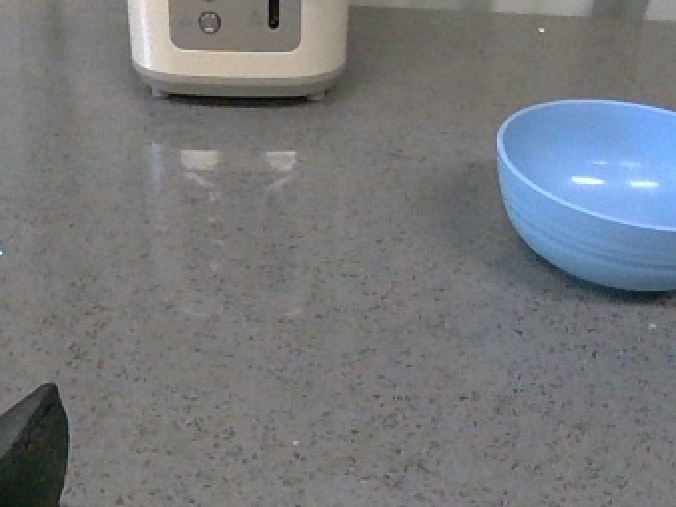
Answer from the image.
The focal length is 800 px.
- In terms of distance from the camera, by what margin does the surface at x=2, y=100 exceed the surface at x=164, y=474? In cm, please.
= 26.7
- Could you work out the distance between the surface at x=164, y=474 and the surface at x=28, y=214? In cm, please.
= 20.7
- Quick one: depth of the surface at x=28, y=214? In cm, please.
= 43.0
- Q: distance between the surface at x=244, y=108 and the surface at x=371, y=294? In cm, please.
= 23.0
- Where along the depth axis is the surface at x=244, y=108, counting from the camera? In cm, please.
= 56.1
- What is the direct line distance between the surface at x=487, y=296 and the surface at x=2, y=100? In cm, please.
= 37.1
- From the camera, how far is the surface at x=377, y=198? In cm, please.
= 46.4
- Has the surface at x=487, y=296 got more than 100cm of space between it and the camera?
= no
